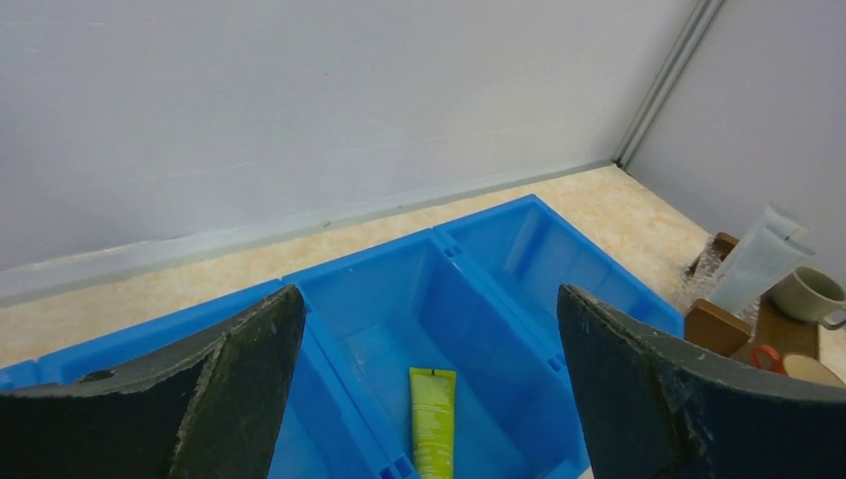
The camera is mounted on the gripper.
The forward offset of the blue divided bin at pixel x=406, y=313 from the gripper's fingertips along the approach axis is 0.16 m.
The forward offset of the green tube at pixel x=433, y=381 from the gripper's fingertips along the approach axis is 0.08 m.
Relative to the jaws, the side-to-side position of the blue divided bin at pixel x=406, y=313 is 0.03 m to the left.
